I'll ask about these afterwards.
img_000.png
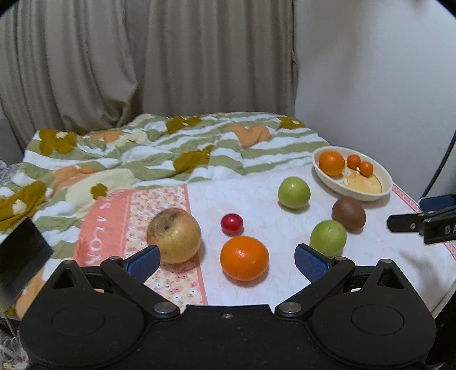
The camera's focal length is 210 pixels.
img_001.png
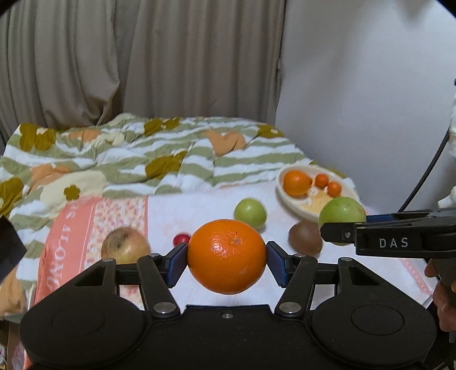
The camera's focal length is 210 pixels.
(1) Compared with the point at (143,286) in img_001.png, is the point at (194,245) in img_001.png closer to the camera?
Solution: no
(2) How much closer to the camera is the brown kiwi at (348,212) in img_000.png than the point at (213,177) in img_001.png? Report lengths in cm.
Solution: 52.8 cm
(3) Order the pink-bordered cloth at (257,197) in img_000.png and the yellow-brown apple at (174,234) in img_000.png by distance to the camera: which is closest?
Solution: the yellow-brown apple
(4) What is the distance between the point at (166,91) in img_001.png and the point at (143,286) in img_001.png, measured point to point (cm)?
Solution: ~148.7 cm
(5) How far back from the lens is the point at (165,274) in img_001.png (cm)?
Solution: ~10.3 cm
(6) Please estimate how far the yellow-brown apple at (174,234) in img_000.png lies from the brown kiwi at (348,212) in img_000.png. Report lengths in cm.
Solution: ~26.4 cm
